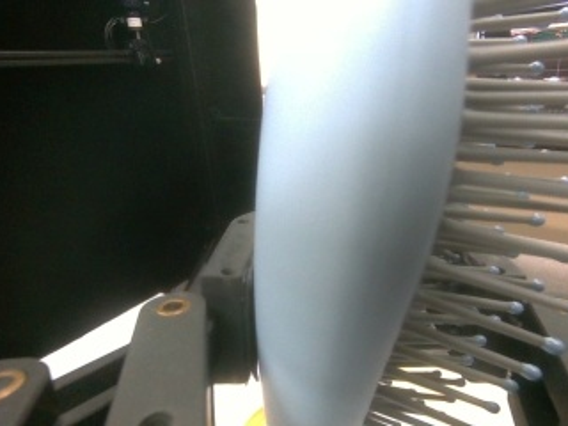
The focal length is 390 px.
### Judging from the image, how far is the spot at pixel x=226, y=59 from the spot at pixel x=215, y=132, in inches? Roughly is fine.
10 in.

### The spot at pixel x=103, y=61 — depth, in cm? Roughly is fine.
122 cm.

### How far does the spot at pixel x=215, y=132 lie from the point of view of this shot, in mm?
1477 mm.

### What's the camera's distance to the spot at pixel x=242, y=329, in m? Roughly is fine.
0.08 m.

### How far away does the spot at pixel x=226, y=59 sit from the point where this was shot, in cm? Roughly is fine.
139 cm.

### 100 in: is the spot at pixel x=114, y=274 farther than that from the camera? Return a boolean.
False

